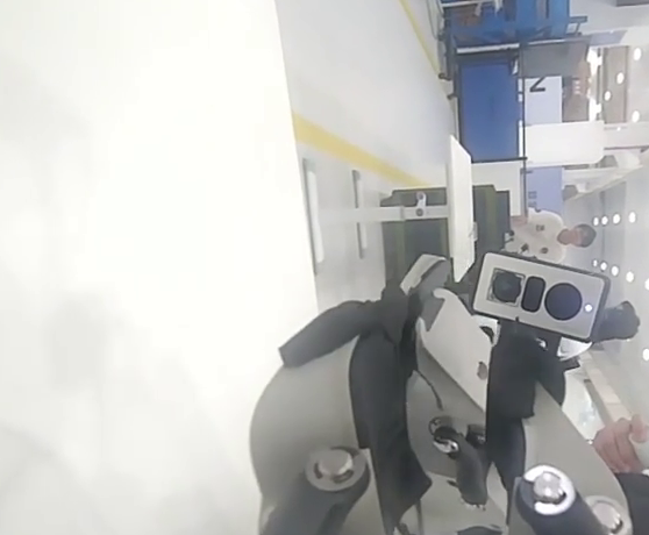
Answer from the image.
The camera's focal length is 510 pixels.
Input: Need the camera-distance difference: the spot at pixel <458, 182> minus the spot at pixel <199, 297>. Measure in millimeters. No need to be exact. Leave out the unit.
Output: 1839
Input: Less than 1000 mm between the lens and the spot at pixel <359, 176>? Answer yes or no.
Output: no
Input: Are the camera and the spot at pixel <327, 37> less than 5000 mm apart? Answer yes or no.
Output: yes
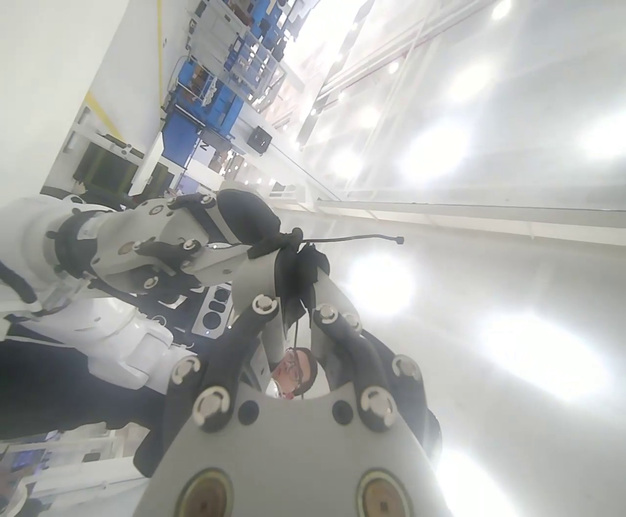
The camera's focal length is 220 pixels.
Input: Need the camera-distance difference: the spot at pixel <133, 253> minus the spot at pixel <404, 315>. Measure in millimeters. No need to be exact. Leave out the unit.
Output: -4036
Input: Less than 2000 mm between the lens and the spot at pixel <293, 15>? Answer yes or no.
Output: no
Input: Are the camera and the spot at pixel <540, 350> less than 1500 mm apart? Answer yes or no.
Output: no
